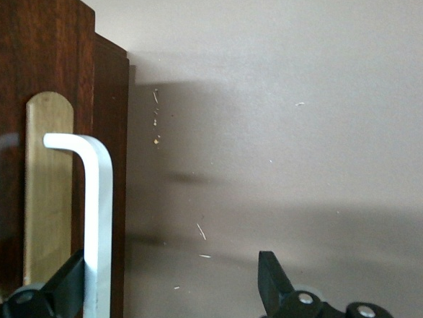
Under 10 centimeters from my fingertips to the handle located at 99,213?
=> Yes.
